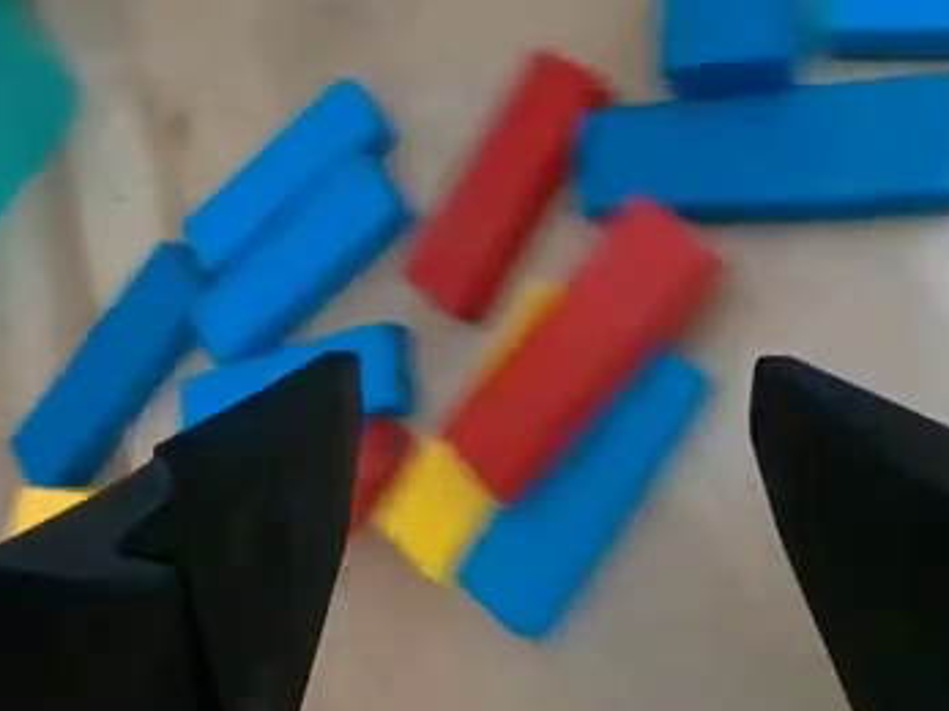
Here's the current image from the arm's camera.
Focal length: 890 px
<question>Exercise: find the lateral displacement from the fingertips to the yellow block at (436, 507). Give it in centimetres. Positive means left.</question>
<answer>+2.2</answer>
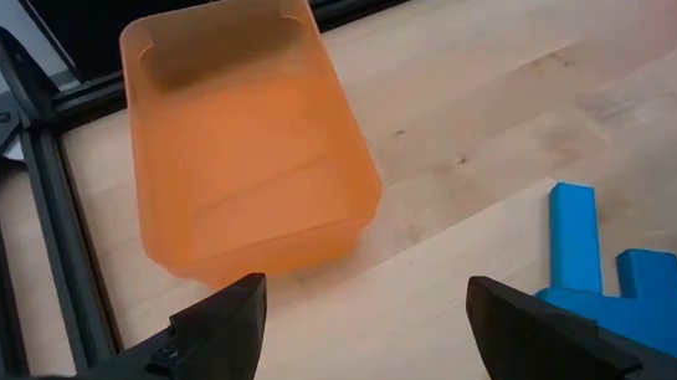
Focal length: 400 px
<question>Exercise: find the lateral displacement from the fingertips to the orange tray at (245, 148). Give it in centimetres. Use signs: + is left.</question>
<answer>+7.5</answer>
